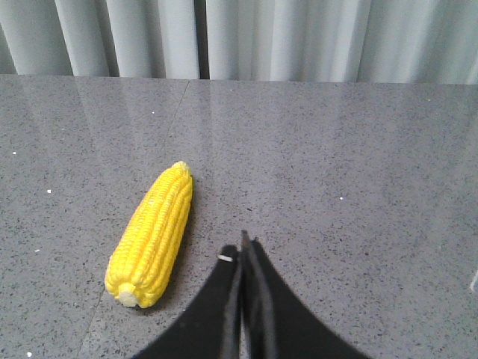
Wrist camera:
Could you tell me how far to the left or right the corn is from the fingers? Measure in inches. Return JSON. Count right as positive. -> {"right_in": -3.0}
